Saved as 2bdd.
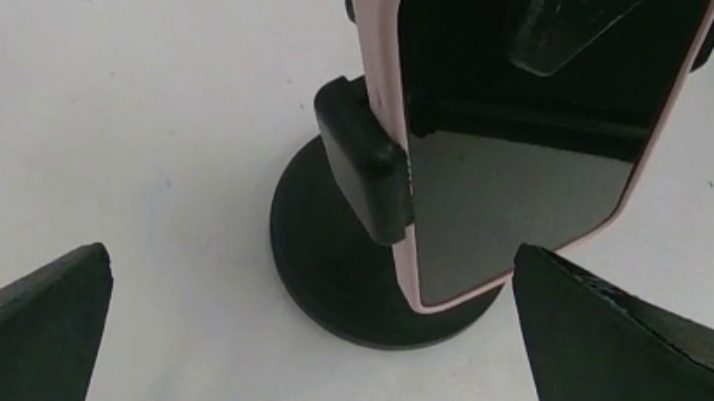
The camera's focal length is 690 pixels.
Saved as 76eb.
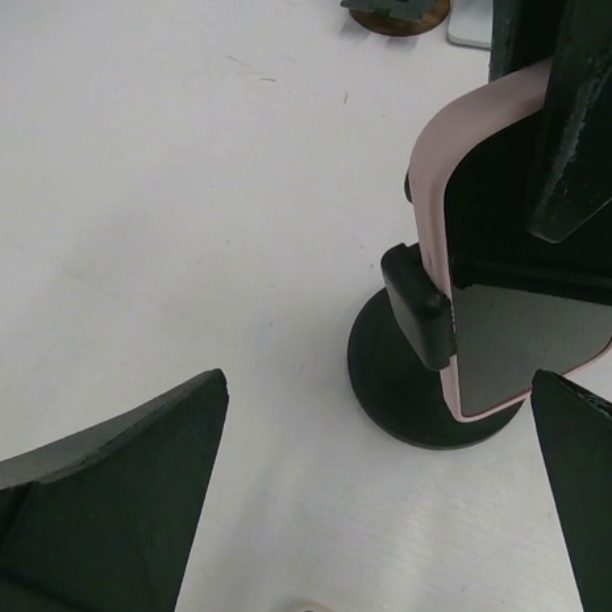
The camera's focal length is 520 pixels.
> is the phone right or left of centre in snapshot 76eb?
right
